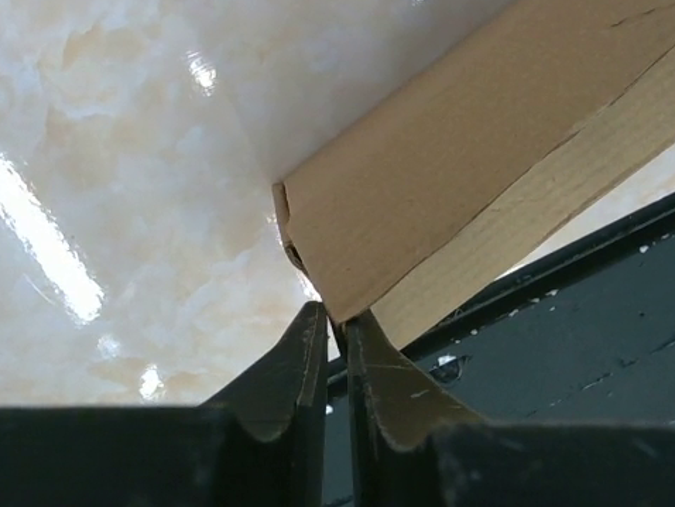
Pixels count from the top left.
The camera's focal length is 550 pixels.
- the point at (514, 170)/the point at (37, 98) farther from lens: The point at (37, 98).
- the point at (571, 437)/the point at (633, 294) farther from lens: The point at (633, 294).
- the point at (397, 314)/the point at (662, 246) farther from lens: The point at (662, 246).
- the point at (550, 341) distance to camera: 29.7 cm.
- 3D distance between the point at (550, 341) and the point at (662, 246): 7.8 cm.
